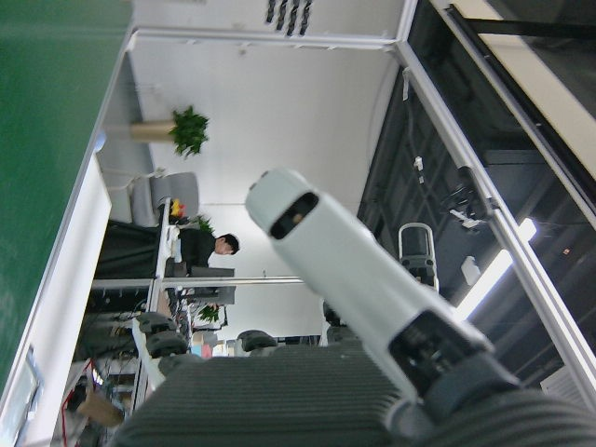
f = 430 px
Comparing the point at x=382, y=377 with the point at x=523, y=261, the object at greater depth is the point at x=523, y=261.
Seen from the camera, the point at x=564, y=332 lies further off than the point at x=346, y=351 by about 0.508 m.
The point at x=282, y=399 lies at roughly 0.124 m from the camera.
